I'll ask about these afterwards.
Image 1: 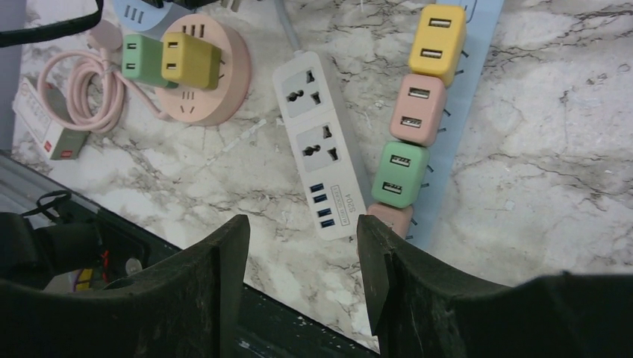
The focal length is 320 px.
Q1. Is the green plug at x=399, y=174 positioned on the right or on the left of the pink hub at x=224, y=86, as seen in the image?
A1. Right.

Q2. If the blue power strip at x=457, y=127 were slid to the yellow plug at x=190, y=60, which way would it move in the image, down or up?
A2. Up.

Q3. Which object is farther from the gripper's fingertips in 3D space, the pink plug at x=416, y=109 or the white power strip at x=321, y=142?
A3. The white power strip.

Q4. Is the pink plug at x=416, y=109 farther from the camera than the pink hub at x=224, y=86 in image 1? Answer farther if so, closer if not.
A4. Closer.

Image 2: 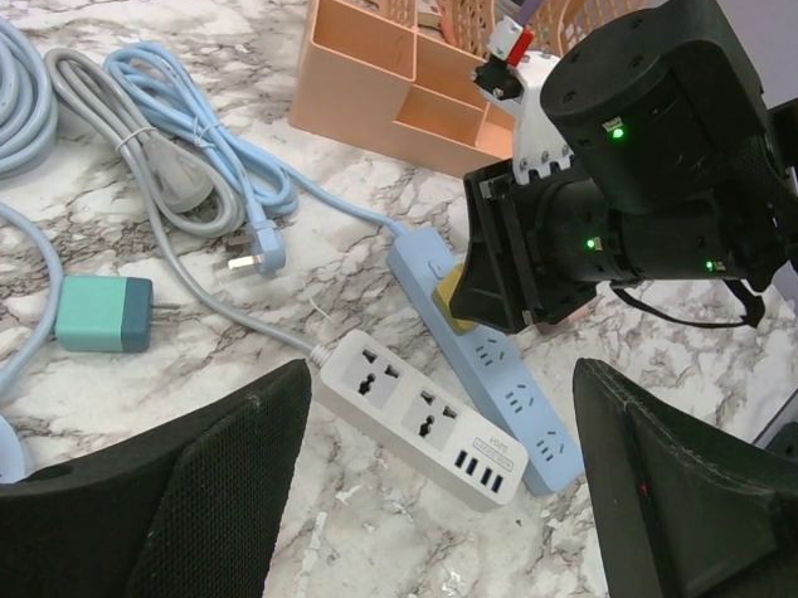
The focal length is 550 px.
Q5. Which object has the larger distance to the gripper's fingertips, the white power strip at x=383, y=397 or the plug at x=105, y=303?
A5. The plug.

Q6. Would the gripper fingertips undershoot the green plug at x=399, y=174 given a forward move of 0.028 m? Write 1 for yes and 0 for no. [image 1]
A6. 1

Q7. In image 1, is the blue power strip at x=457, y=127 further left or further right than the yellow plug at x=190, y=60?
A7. Right.

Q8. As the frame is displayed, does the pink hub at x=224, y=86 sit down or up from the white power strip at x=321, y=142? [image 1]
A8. Up.

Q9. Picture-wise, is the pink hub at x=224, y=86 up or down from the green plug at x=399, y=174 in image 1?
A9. Up.

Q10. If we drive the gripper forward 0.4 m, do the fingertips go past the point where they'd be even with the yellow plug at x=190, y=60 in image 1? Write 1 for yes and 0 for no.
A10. 1

